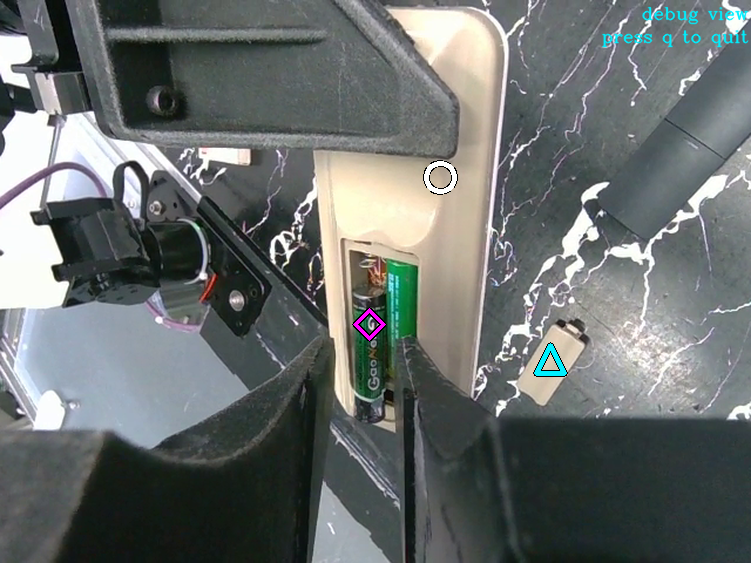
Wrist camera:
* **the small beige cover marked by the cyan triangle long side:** 6.3 centimetres
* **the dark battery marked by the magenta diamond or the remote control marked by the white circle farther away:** the dark battery
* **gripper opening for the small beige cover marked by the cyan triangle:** 2.4 centimetres
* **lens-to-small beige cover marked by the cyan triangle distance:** 33.1 centimetres
